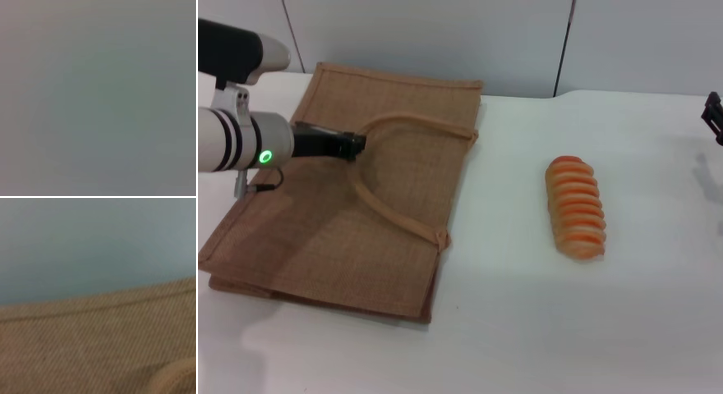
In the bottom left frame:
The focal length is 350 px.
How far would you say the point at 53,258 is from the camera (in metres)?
0.318

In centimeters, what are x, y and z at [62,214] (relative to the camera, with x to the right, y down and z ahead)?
(-2.9, -6.7, 29.1)

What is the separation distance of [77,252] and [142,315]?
8.2 cm

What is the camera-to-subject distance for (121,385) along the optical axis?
276 mm

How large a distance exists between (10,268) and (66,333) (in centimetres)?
7.6

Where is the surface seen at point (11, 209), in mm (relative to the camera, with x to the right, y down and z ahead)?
(-67, -67, 269)

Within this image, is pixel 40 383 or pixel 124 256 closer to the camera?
pixel 40 383

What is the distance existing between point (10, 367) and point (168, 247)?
202mm

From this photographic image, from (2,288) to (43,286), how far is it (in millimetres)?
40

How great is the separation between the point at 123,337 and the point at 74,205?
4.67 inches

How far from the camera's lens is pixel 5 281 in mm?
314

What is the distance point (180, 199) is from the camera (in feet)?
1.091

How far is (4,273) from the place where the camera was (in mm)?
308

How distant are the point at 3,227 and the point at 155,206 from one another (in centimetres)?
13.9

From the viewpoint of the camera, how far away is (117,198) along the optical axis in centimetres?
30.4

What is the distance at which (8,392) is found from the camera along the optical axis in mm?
260

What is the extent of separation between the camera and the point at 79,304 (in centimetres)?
31.1

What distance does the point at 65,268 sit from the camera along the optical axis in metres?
0.332

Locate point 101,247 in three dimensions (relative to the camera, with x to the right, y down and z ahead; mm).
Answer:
(3, -45, 333)
